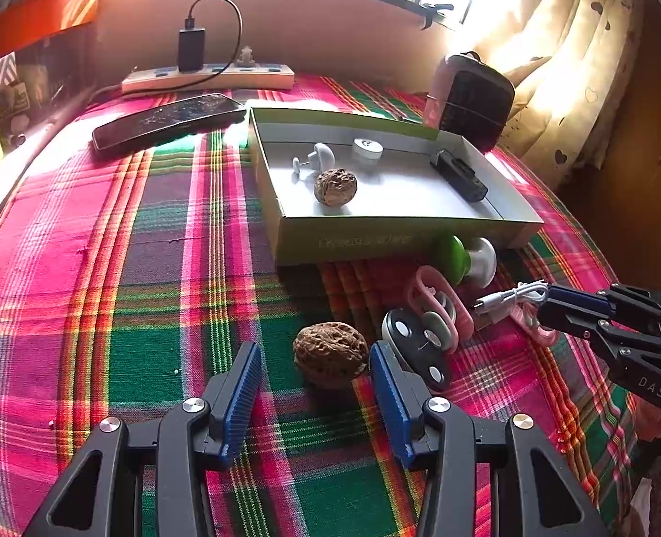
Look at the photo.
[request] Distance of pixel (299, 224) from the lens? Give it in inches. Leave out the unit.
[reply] 5.3
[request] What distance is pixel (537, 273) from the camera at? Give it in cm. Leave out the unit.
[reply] 22.3
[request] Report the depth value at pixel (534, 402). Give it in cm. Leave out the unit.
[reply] 13.8
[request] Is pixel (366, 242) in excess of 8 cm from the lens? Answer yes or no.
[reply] Yes.
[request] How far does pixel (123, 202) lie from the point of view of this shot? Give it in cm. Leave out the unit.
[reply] 16.4
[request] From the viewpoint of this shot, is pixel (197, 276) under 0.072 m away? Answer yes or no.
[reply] No.
